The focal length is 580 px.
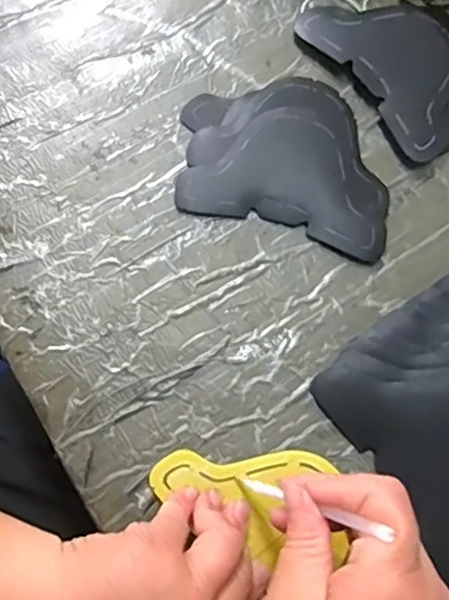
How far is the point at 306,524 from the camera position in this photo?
0.923ft

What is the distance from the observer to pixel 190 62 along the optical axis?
1.334ft

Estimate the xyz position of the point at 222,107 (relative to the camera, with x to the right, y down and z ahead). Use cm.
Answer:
(-0.2, -13.5, 39.8)

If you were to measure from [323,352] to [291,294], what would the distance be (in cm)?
3.9

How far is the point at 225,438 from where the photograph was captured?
0.352 metres

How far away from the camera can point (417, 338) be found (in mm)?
374

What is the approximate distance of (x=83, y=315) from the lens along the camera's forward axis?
35.4cm

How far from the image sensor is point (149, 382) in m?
0.351

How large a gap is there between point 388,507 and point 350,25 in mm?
323

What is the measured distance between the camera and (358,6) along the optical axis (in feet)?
1.404

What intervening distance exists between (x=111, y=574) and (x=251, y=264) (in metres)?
0.195

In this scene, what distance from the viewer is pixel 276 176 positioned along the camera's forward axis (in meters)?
0.388

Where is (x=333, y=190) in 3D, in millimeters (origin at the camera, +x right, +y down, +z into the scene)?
(69, -73, 389)

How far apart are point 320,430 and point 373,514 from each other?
0.101 meters

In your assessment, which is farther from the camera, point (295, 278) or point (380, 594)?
point (295, 278)

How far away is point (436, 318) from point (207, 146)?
17.9cm

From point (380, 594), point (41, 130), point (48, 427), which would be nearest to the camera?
point (380, 594)

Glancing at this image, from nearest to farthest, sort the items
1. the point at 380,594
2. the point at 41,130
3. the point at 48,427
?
the point at 380,594, the point at 48,427, the point at 41,130

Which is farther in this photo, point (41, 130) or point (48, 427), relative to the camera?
point (41, 130)

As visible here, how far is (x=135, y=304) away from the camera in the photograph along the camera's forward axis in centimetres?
36.2

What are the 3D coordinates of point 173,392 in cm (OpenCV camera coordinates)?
(-3.2, 5.4, 35.3)

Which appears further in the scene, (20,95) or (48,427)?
(20,95)
